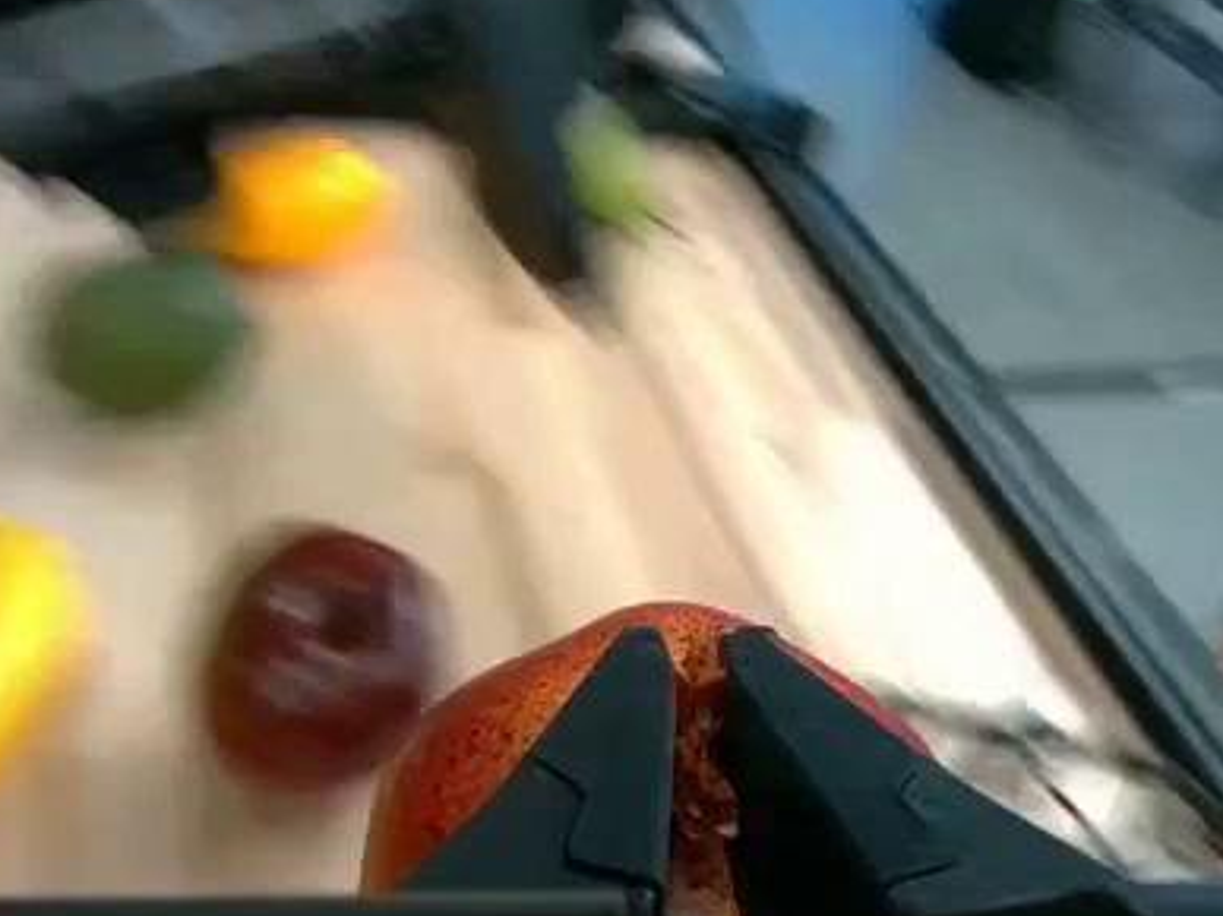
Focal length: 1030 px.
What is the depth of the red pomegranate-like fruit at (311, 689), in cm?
27.9
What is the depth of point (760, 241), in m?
0.632
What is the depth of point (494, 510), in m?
0.430
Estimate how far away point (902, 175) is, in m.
2.690
